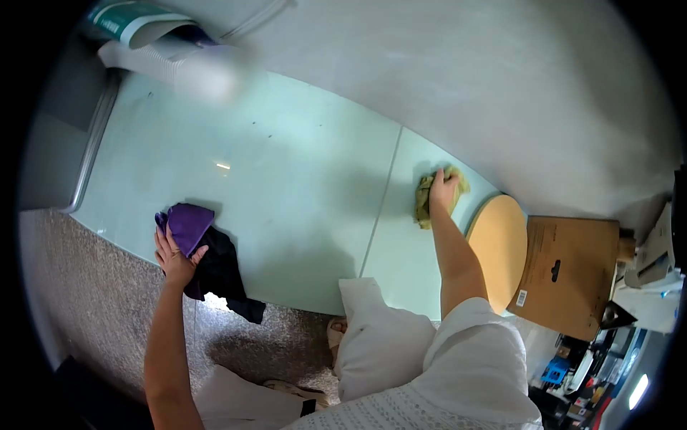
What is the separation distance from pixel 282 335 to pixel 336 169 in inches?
18.07

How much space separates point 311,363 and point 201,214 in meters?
0.510

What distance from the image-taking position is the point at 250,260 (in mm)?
415

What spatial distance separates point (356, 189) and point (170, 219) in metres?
0.409

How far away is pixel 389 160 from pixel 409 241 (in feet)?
0.673

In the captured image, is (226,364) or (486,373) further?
(226,364)

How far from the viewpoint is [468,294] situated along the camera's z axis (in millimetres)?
311

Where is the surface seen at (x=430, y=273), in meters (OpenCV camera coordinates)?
(0.203, 0.140, 0.557)

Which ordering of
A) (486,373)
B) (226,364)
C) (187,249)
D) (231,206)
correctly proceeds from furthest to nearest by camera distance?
1. (226,364)
2. (231,206)
3. (187,249)
4. (486,373)

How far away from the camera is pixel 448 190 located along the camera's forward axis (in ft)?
1.677

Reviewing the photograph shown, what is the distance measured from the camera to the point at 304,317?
0.549 metres

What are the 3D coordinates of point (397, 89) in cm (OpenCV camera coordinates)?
(8.5, -26.5, 38.1)

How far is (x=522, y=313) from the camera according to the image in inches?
26.32

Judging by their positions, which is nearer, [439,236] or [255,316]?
[439,236]

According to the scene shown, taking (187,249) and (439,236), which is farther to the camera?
(439,236)

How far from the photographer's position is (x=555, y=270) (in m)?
0.589

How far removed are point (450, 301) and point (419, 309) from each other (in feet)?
0.922

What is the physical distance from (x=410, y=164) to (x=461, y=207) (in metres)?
0.217

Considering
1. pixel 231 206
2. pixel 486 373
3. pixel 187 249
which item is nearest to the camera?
pixel 486 373

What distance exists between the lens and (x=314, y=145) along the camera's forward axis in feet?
1.478

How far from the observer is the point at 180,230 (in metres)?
0.320

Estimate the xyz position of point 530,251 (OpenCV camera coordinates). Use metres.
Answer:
(0.766, 0.134, 0.728)

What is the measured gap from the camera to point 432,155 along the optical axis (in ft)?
1.844
